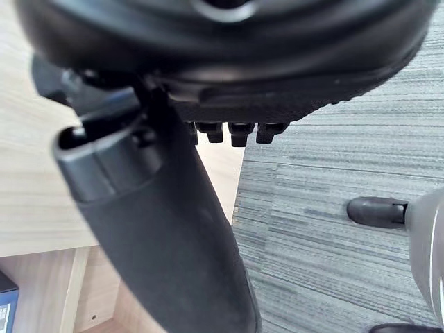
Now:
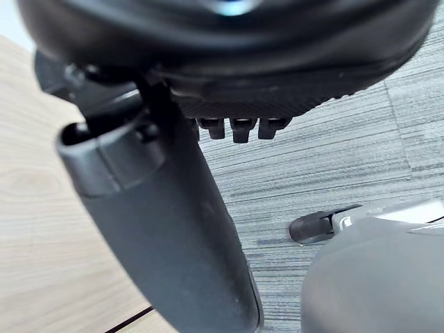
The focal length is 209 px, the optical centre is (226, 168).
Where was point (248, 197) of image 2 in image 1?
[308, 163]
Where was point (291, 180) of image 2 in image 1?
[365, 156]
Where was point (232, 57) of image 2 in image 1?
on the gripper
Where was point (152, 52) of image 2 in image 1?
on the gripper
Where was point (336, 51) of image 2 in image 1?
on the gripper
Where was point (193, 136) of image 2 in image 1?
on the gripper
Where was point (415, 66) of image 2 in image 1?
out of view
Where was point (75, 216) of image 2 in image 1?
hidden
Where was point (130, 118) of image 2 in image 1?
on the gripper
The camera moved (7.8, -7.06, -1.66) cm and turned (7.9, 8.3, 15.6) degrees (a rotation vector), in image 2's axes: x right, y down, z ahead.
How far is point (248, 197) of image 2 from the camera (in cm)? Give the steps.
Same point in image 1: (308, 163)
Lens distortion: small
Without the rotation = (308, 163) rotated by (-7.9, -8.3, -15.6) degrees = (275, 174)
Shift in x = 275 - 248 = 27 px
Pixels from centre = 275 - 226 = 49 px
Depth = (focal length * move right - pixels from centre * move ahead) / shift = (209 * 7.8 - 49 * (-1.66)) / 27 = (1630.2 - (-81.34)) / 27 = 1711.54 / 27 = 63.4 cm
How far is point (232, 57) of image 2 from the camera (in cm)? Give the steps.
Same point in image 1: it moves with the camera, so can't triangulate
Depth by eye ≈ 4.6 cm
